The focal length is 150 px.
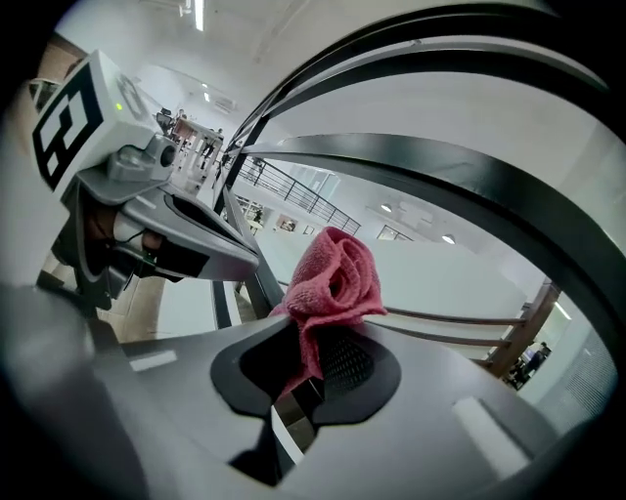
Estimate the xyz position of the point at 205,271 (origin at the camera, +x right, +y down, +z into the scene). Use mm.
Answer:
(-73, 20, 87)

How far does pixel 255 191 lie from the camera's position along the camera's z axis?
3.97 m

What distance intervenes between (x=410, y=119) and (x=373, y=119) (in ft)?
3.25

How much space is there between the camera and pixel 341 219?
6.73 metres

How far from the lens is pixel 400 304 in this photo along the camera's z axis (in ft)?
3.65

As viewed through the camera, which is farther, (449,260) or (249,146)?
(449,260)

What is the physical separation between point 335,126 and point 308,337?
536.9 centimetres

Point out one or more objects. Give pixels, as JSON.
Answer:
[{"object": "handrail", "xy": [441, 165]}, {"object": "cloth", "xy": [333, 277]}]

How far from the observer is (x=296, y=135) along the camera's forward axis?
396.2 cm

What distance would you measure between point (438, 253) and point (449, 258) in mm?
99

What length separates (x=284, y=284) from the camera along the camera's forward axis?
87.02 inches

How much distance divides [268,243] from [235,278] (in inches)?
116.20

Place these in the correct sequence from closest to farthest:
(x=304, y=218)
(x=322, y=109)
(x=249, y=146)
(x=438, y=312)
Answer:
1. (x=249, y=146)
2. (x=438, y=312)
3. (x=322, y=109)
4. (x=304, y=218)

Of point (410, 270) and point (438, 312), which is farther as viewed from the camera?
point (410, 270)

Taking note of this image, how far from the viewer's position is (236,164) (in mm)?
515

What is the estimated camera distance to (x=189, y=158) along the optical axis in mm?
1319

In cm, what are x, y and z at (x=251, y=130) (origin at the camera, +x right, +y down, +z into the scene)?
(-24.2, -44.8, 47.7)

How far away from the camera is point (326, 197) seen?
19.253 feet
